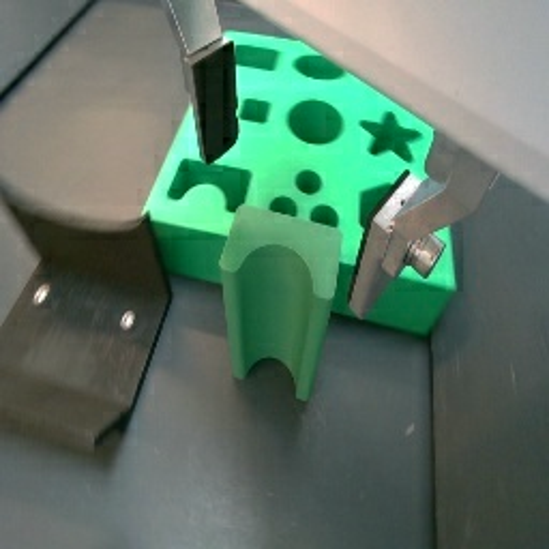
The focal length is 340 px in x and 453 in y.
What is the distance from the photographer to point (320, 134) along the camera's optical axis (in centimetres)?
34.1

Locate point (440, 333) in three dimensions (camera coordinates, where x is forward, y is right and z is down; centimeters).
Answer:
(25.0, 13.0, 3.3)

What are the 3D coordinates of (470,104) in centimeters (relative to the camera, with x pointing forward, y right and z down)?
(6.4, 3.9, -2.5)

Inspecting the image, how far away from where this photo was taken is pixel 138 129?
378 millimetres

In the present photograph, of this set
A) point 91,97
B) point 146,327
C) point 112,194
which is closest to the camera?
point 146,327

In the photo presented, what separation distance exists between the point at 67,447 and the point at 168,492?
74mm

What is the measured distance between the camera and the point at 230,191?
11.54 inches

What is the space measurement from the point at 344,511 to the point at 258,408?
7.4 centimetres

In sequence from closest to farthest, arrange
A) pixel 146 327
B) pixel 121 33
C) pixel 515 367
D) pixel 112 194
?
pixel 515 367 < pixel 146 327 < pixel 112 194 < pixel 121 33

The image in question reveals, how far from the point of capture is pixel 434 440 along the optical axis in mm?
221

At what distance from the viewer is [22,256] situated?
29.4 centimetres

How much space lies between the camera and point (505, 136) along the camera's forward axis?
6.2 cm

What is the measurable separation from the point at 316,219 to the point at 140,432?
6.83 inches

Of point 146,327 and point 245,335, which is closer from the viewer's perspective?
point 245,335

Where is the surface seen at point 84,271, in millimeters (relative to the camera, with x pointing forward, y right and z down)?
(274, -151, -2)

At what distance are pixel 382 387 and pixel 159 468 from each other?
0.16m

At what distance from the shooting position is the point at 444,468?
208 millimetres

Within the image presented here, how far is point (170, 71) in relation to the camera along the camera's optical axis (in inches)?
17.06

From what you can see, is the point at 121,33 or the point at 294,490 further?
the point at 121,33

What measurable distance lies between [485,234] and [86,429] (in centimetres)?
29.7

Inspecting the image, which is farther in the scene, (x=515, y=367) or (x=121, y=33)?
(x=121, y=33)

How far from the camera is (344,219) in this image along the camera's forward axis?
251 millimetres

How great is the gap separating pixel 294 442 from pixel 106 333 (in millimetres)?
153
